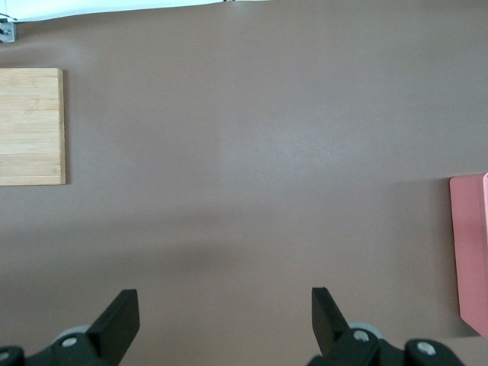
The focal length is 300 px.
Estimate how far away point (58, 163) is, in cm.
60.5
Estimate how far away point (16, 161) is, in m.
0.605
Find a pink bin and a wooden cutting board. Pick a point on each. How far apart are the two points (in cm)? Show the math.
Pink bin: pixel (471, 252), depth ≈ 55.7 cm
Wooden cutting board: pixel (30, 126), depth ≈ 60.3 cm
Difference in the image plane ≈ 90.9 cm
Depth difference = 60.3 - 55.7 = 4.6 cm
Total distance = sqrt(difference in the image plane^2 + depth difference^2) = sqrt(90.9^2 + 4.6^2) = 91.0 cm
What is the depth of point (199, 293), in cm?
62.0
